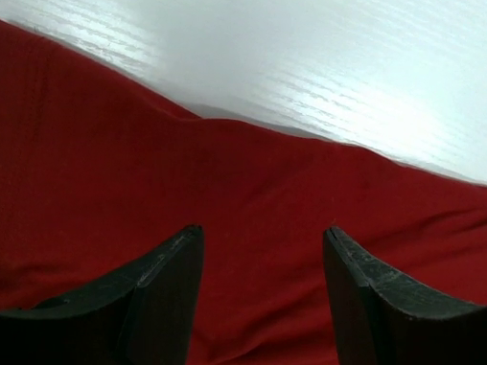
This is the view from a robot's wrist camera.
- TCP lateral offset to the red cloth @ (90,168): left: 8.5 cm
- fingertip advance needed to reach the red cloth: 4.0 cm
